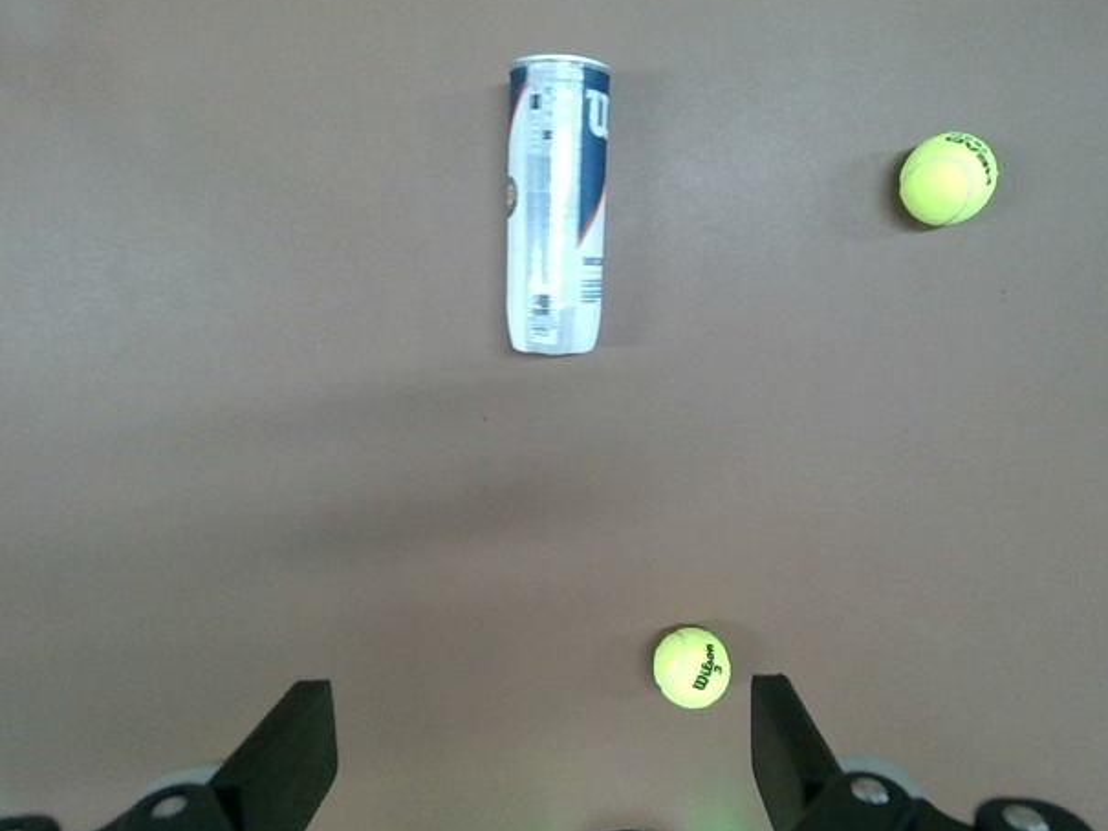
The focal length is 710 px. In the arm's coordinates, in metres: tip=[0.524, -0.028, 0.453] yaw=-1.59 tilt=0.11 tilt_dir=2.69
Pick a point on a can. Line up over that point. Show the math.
Can: pixel (559, 92)
Going straight down, the gripper lands at: (596, 384)
Offset right in the picture ≈ -0.021 m
Offset up in the picture ≈ 0.215 m
Picture right, in the arm's axes = (cos(yaw), sin(yaw)) = (cos(-1.59), sin(-1.59)) = (-0.019, -1.000)
Picture up, in the arm's axes = (-sin(yaw), cos(yaw)) = (1.000, -0.019)
Move = offset right · picture right + offset up · picture up = -0.021 · (-0.019, -1.000) + 0.215 · (1.000, -0.019) = (0.215, 0.017) m
Target = tip + move = (0.524, -0.028) + (0.215, 0.017) = (0.739, -0.011) m
Length of the move = √(0.215² + 0.017²) = 0.216 m
Lined up to begin with (within 0.02 m)? 0.216 ≥ 0.02, so no
